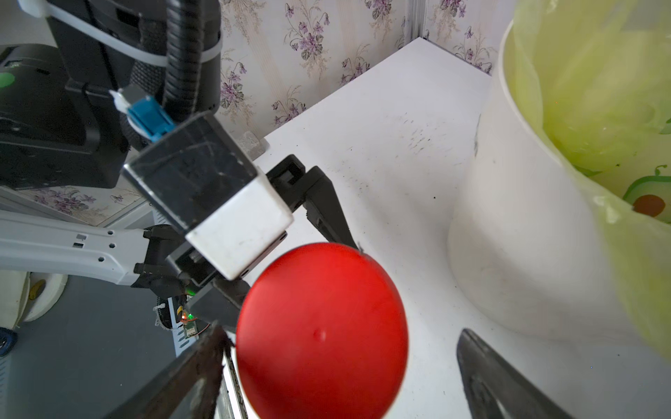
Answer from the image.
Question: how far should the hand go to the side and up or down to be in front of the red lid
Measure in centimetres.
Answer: left: 0.7; up: 0.5

